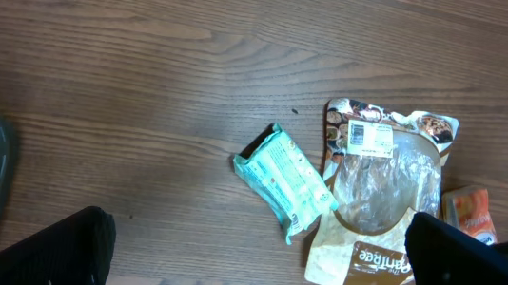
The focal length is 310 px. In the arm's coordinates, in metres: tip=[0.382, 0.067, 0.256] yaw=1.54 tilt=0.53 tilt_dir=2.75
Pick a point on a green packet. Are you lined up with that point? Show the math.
Green packet: pixel (277, 171)
Going straight down, the gripper lands at: (209, 153)
Offset right in the picture ≈ 0.072 m
Offset up in the picture ≈ -0.018 m
Picture right, in the arm's axes = (cos(yaw), sin(yaw)) = (cos(1.54), sin(1.54)) = (0.031, 1.000)
Picture up, in the arm's axes = (-sin(yaw), cos(yaw)) = (-1.000, 0.031)
Move = offset right × picture right + offset up × picture up = 0.072 × (0.031, 1.000) + (-0.018) × (-1.000, 0.031) = (0.020, 0.071) m
Target = tip + move = (0.382, 0.067) + (0.020, 0.071) = (0.402, 0.138) m
Length of the move = √(0.020² + 0.071²) = 0.074 m
Lined up (within 0.02 m)? 0.074 ≥ 0.02, so no
